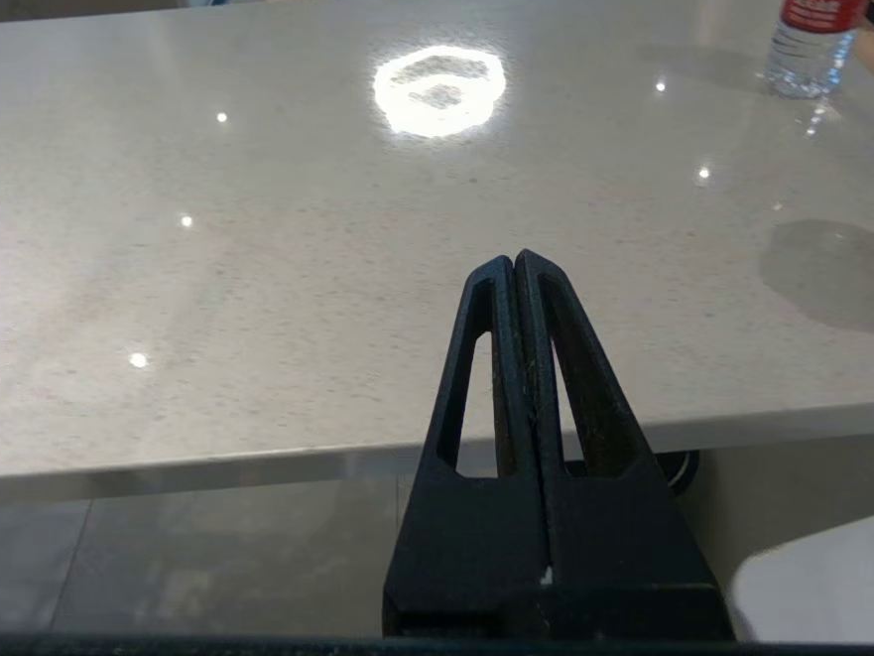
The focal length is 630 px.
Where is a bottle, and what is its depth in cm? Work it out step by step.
Pixel: (819, 16)
Endpoints: (783, 1), (858, 26)
Size in pixels = √((858 − 783)² + (26 − 1)²) = 79 px
Actual size ≈ 6.2 cm
Distance = focal length × actual size / size in pixels = 630 × 6.2 / 79 = 49.4 cm
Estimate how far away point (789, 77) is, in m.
0.542
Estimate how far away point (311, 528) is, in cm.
116.4
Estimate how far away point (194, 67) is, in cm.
63.8
